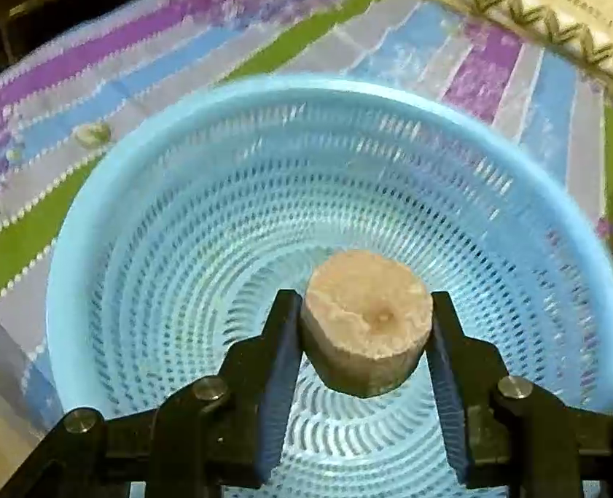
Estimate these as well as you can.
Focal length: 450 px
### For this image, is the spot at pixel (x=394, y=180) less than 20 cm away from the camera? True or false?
False

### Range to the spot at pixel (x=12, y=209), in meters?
0.331 m

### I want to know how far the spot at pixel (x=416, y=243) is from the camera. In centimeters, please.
37.0 cm

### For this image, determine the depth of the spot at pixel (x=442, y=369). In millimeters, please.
92 mm

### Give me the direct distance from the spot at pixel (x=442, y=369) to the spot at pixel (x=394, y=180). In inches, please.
10.6 in

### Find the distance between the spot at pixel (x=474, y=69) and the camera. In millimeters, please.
578 mm

